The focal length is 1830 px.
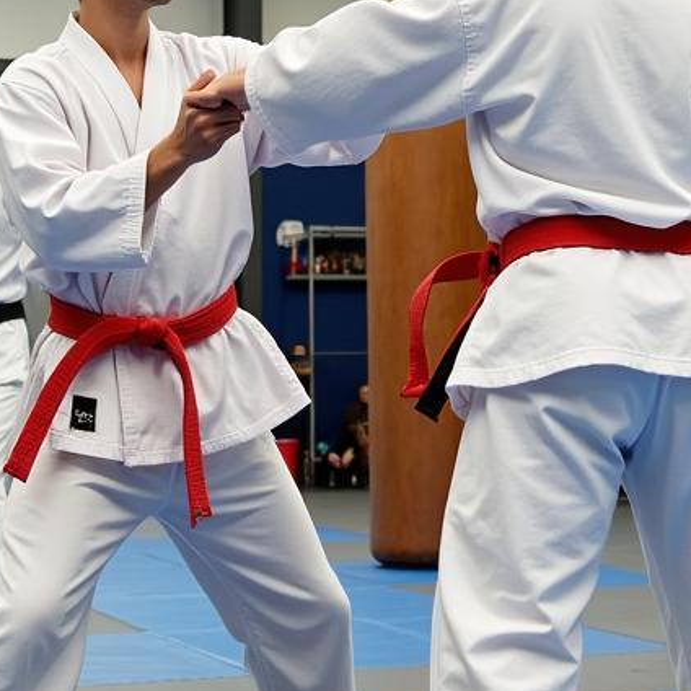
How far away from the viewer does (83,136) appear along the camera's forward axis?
283 cm

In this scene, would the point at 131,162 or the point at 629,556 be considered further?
the point at 629,556

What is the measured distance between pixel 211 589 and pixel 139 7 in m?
0.96

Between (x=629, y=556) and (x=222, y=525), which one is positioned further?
(x=629, y=556)

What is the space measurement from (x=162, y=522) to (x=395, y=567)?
4686 millimetres

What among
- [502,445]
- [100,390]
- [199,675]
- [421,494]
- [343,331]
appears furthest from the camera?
[343,331]

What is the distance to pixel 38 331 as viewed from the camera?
13319 millimetres

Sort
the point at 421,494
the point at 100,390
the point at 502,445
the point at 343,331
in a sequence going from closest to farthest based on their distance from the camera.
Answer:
the point at 502,445, the point at 100,390, the point at 421,494, the point at 343,331

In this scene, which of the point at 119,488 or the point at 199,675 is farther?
the point at 199,675

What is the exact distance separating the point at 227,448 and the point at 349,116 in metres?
0.74

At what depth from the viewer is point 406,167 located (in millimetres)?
7195

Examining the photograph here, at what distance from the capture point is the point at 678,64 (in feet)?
7.62

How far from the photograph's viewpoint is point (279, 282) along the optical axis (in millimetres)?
13461

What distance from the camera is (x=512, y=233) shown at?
237 centimetres

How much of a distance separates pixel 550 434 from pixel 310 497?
395 inches

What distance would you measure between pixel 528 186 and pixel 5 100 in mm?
912

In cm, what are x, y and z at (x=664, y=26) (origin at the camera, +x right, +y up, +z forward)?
(40, 40, 232)

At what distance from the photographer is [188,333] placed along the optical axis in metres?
2.85

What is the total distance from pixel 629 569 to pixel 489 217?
5.47 meters

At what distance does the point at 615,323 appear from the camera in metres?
2.24

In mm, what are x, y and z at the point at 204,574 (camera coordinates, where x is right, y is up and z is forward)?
(-234, -379, 3042)

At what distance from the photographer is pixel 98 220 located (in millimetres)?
2576

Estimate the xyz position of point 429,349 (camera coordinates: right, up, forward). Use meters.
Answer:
(0.32, -0.01, 7.04)
